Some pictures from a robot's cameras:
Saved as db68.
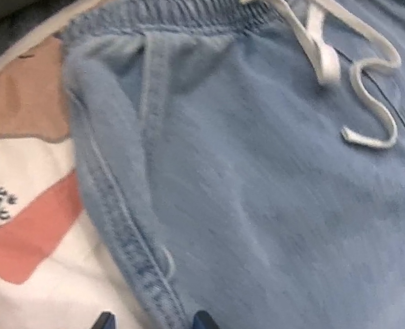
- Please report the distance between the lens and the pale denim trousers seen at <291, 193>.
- That's 0.196 m.
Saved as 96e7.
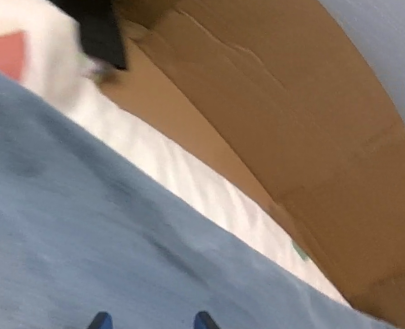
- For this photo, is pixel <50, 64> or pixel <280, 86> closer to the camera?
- Pixel <50, 64> sits closer.
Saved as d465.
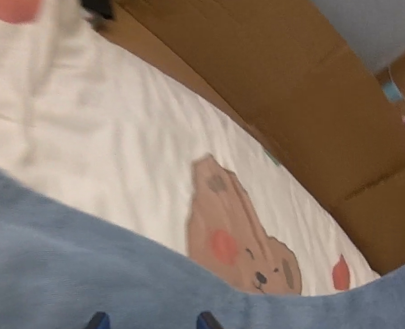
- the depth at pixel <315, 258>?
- About 0.438 m.
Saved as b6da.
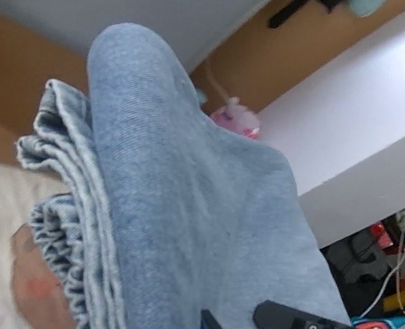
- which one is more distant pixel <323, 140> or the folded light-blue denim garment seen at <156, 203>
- pixel <323, 140>
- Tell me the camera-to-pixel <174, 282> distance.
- About 0.100 m.
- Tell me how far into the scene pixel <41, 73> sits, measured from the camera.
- Somewhere near 0.529 m.
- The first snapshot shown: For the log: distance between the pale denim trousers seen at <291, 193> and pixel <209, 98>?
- Somewhere around 0.078 m.
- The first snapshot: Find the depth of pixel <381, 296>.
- It's 0.184 m away.
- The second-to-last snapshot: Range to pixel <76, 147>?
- About 0.264 m from the camera.
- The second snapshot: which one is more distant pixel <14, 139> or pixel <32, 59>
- I'd go with pixel <32, 59>.
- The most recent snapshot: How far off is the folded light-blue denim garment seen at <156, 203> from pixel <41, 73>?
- Roughly 0.533 m.
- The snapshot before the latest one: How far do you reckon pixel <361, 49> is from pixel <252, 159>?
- Roughly 0.276 m.
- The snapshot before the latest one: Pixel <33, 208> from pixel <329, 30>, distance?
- Roughly 0.441 m.
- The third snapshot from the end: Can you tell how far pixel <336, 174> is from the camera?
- Somewhere near 0.441 m.
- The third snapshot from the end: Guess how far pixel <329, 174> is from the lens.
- It's 0.446 m away.
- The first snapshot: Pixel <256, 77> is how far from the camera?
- Pixel <256, 77> sits about 0.222 m away.
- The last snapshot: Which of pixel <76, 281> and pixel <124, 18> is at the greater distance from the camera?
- Pixel <124, 18>, by depth.
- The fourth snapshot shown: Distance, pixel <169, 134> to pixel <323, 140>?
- I get 0.664 m.
